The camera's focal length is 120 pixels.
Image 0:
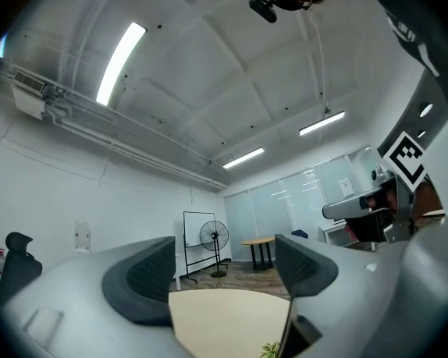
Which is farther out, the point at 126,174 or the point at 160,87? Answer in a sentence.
Between the point at 126,174 and the point at 160,87, the object deeper in the scene is the point at 126,174.
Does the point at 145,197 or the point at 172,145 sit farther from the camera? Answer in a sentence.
Depth comparison of the point at 145,197 and the point at 172,145: the farther is the point at 172,145.
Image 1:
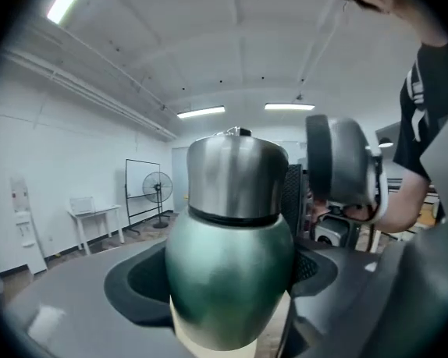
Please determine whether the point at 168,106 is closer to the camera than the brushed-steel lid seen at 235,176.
No.
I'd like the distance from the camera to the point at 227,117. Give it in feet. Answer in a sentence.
The camera's distance to the point at 227,117 comes out to 11.9 ft.
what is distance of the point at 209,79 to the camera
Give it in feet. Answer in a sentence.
Relative to the camera, the point at 209,79 sits at a depth of 7.9 ft.
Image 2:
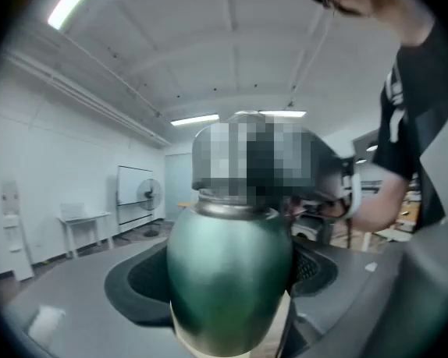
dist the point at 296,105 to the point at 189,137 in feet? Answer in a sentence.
The distance from the point at 296,105 to the point at 189,137 is 12.0 ft.
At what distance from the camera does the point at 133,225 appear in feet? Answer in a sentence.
Relative to the camera, the point at 133,225 sits at a depth of 8.6 ft.
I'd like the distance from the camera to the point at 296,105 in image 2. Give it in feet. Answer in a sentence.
The range from the camera to the point at 296,105 in image 2 is 9.6 ft.
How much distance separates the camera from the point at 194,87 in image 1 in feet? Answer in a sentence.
Measured from the camera, the point at 194,87 in image 1 is 8.8 ft away.
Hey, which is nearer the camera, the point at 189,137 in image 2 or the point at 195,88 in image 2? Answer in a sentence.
For the point at 189,137 in image 2 versus the point at 195,88 in image 2, closer to the camera is the point at 195,88 in image 2.
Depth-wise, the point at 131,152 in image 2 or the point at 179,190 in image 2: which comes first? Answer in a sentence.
For the point at 131,152 in image 2 versus the point at 179,190 in image 2, closer to the camera is the point at 131,152 in image 2.
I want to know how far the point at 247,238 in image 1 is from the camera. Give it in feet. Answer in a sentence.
The distance from the camera to the point at 247,238 in image 1 is 0.2 ft.
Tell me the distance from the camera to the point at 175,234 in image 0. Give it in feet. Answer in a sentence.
The estimated depth of the point at 175,234 in image 0 from the camera is 8.6 ft.
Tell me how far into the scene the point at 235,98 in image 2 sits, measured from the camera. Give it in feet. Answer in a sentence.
Seen from the camera, the point at 235,98 in image 2 lies at a depth of 8.7 ft.
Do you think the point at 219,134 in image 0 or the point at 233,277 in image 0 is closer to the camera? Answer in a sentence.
Of the point at 219,134 in image 0 and the point at 233,277 in image 0, the one in front from the camera's view is the point at 233,277 in image 0.
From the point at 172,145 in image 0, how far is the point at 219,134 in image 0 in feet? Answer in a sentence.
Between the point at 172,145 in image 0 and the point at 219,134 in image 0, the distance is 4.5 ft.
